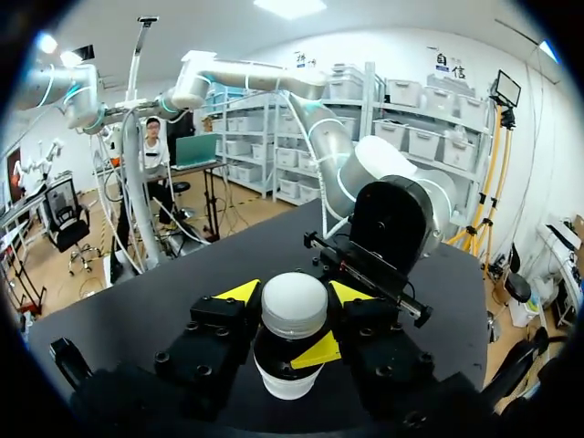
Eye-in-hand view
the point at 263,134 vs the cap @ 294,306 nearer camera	cap @ 294,306
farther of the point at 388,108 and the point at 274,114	point at 274,114
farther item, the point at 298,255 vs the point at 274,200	point at 274,200
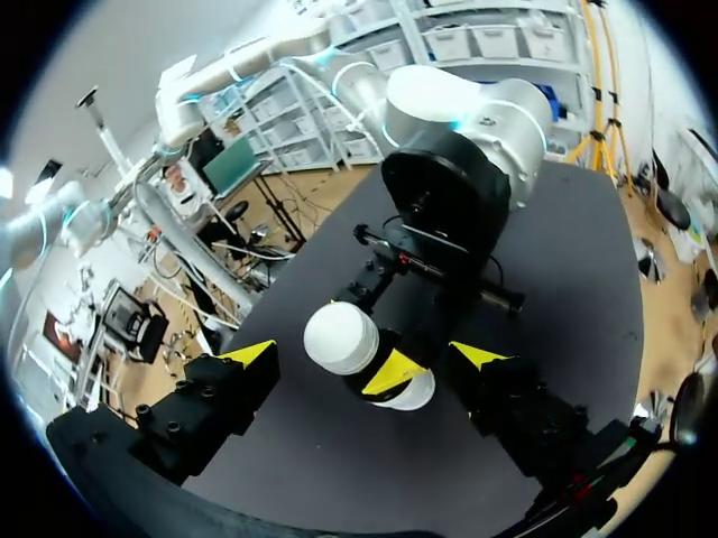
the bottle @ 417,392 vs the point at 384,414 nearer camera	bottle @ 417,392
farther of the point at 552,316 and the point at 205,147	point at 205,147
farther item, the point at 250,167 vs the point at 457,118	point at 250,167
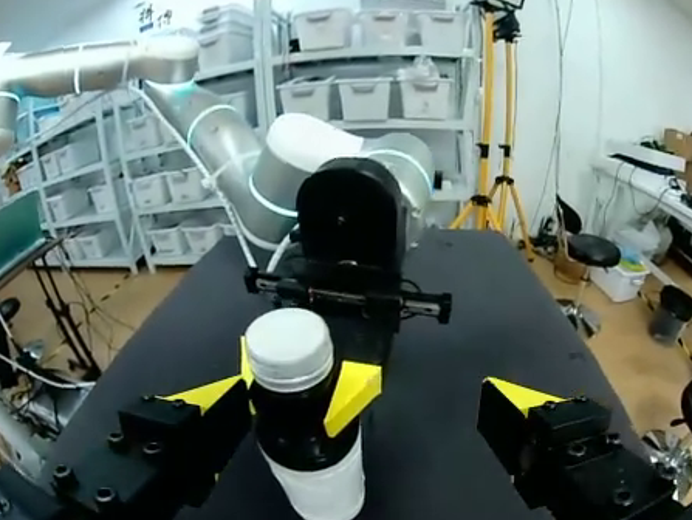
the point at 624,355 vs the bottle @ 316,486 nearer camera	bottle @ 316,486
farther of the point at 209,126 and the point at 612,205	point at 612,205
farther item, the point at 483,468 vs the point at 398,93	point at 398,93
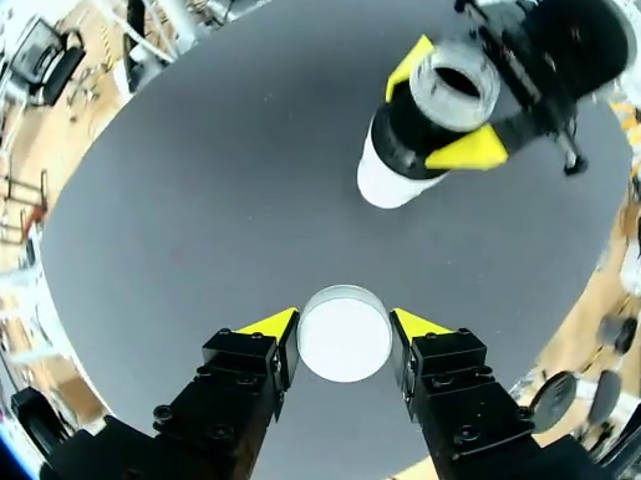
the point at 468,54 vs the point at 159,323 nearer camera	point at 468,54
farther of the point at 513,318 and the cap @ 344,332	point at 513,318
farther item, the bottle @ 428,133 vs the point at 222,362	bottle @ 428,133
